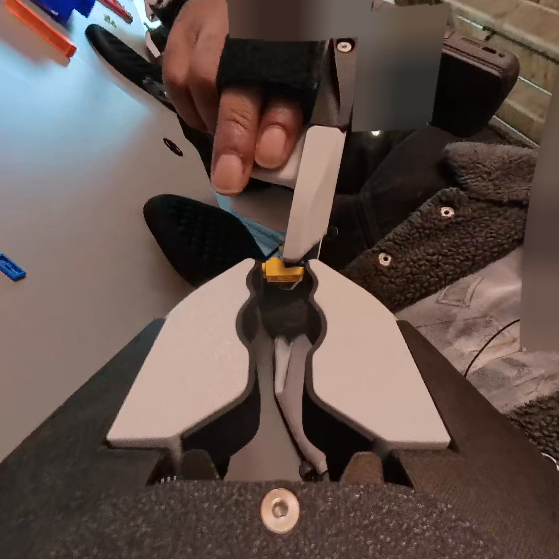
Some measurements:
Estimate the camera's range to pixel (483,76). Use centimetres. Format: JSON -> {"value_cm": 17.1}
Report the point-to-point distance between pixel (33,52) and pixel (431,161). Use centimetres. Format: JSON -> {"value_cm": 44.4}
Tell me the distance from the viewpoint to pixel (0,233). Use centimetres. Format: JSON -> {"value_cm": 19.6}
